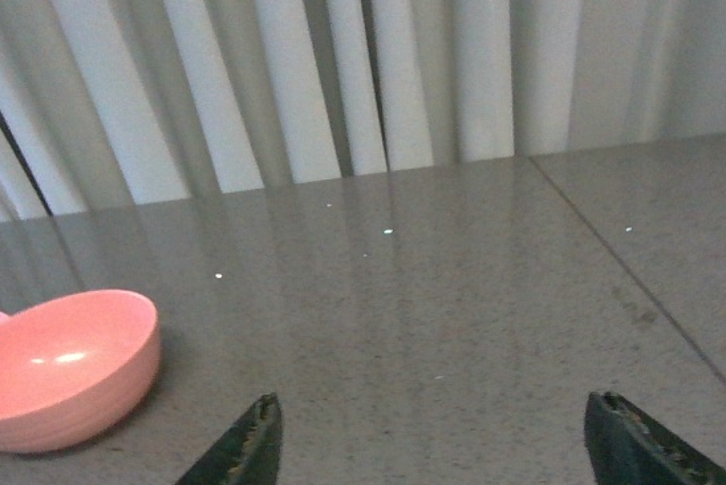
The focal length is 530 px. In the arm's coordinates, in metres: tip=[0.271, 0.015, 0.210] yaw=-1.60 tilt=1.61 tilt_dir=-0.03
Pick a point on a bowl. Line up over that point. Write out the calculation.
Bowl: pixel (43, 383)
Going straight down, the gripper lands: below the image
Gap right in the image ≈ -0.266 m
Gap up in the image ≈ 0.220 m
Image right, in the arm's axes = (cos(yaw), sin(yaw)) = (cos(-1.60), sin(-1.60)) = (-0.029, -1.000)
Image up, in the arm's axes = (-sin(yaw), cos(yaw)) = (1.000, -0.029)
Move = gap right × image right + gap up × image up = -0.266 × (-0.029, -1.000) + 0.220 × (1.000, -0.029) = (0.228, 0.260) m
Target = tip + move = (0.271, 0.015) + (0.228, 0.260) = (0.499, 0.275) m
Distance to move = √(0.228² + 0.260²) = 0.346 m
Lined up before moving (within 0.02 m)? 0.346 ≥ 0.02, so no
